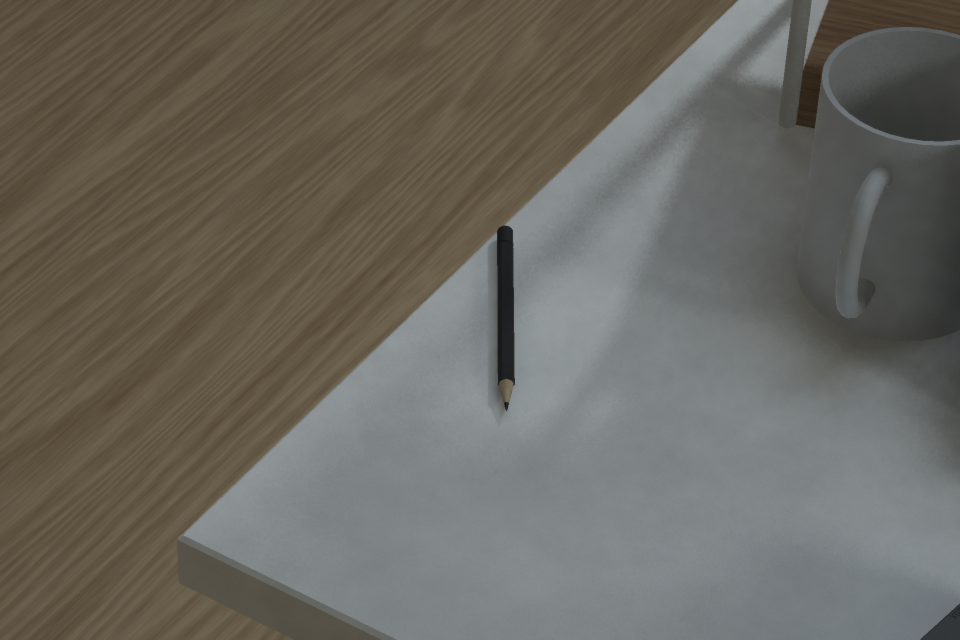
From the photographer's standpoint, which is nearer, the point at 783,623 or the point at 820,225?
the point at 783,623

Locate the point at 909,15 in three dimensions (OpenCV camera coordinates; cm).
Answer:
(22.6, -16.0, 161.5)

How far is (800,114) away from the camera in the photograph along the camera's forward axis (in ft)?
5.078

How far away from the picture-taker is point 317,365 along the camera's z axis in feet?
8.470

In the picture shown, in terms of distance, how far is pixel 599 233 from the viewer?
147.9 centimetres

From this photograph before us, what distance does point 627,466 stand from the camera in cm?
135.3

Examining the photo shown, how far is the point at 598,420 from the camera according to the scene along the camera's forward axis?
1.375 metres

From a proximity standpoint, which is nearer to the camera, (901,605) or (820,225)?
(901,605)

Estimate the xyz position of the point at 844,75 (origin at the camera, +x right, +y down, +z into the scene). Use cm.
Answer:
(16.9, -11.3, 141.9)

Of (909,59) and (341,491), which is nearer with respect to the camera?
(341,491)

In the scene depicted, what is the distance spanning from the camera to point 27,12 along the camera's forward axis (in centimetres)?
296.5

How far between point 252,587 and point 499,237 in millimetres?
248

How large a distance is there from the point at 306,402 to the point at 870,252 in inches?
47.12

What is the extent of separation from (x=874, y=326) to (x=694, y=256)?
0.098 meters

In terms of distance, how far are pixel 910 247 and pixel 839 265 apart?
0.045m

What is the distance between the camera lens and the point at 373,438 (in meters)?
1.361

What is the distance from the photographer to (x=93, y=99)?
9.382ft
